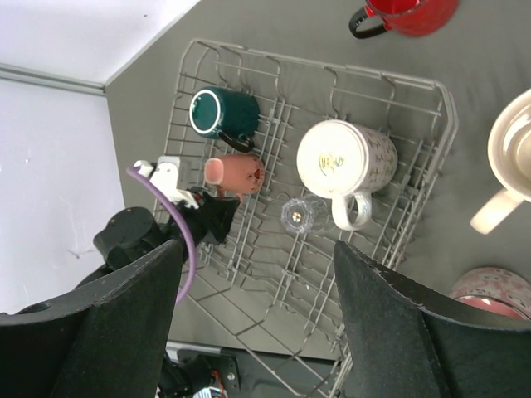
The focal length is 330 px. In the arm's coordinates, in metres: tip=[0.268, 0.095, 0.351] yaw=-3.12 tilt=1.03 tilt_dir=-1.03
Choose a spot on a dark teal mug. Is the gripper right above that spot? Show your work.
Dark teal mug: at (222, 112)
Going straight down, the gripper lands at: (416, 214)
Error right in the image ~ -0.276 m
Error up in the image ~ 0.147 m
Image right, in the arm's axes = (cos(yaw), sin(yaw)) = (cos(-3.12), sin(-3.12)) = (-1.000, -0.022)
Image up, in the arm's axes = (-sin(yaw), cos(yaw)) = (0.022, -1.000)
Move = error right * image right + error up * image up = -0.276 * (-1.000, -0.022) + 0.147 * (0.022, -1.000) = (0.279, -0.141) m
Goal = tip + move = (0.268, 0.095) + (0.279, -0.141) = (0.547, -0.046) m
Distance to move = sqrt(0.279**2 + (-0.141)**2) = 0.313 m
Lined up (within 0.02 m)? 0.313 >= 0.02, so no
